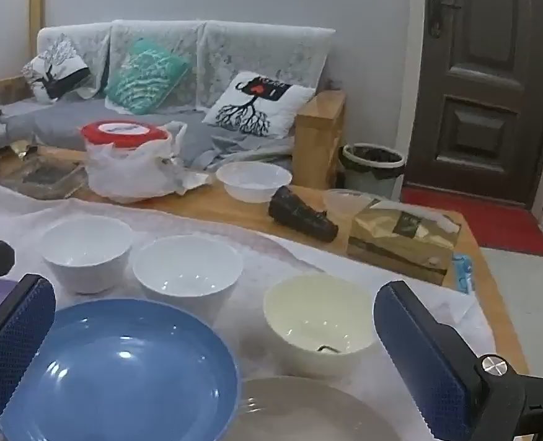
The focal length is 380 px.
Am I right that point (395, 106) is closer to the camera than point (513, 319), or not? Yes or no?
no
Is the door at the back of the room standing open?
No, the door is closed.
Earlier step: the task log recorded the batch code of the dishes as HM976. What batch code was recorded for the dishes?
The batch code recorded for the dishes was HM976.
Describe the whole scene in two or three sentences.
Several bowls and plates sit on a pale cloth over a wooden table, with the dark gripper fingers at the sides of the view. Further back on the table are a plastic bag, a clear plastic bowl and a box. Behind it are a sofa with patterned cushions, a bin and a dark brown door.
distance camera point (387, 67)
Answer in a sentence.
The camera is 1.70 meters from point (387, 67).
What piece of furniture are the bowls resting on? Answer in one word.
Table
I want to know how far point (114, 263) is from the camera. Tell me briefly.
Around 0.40 meters.
Depth comparison between point (346, 173) and the blue plate @ (121, 388): which is farther? Answer in a sentence.
The farther one is point (346, 173).
